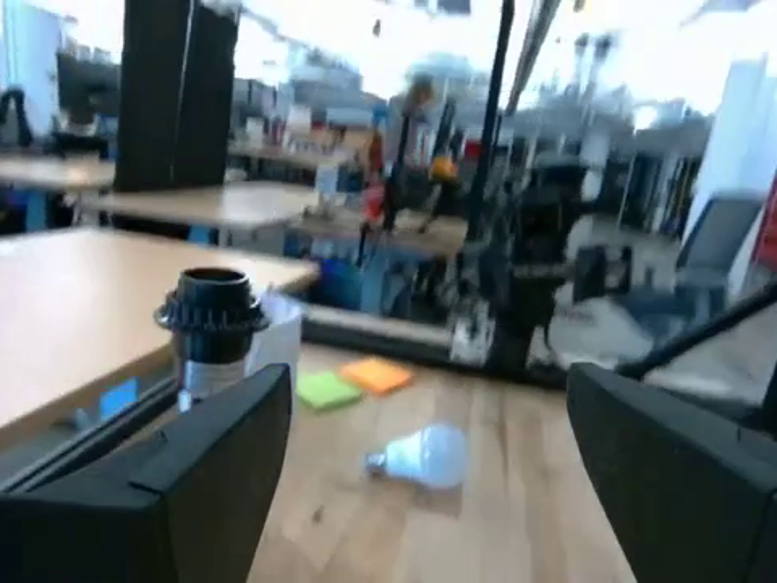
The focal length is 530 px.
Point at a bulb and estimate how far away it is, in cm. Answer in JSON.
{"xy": [423, 459], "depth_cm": 49.8}
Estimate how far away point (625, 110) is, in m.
4.160
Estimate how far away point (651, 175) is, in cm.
419.9
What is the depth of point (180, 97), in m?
2.729
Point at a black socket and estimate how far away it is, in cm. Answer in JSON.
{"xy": [211, 313], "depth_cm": 23.6}
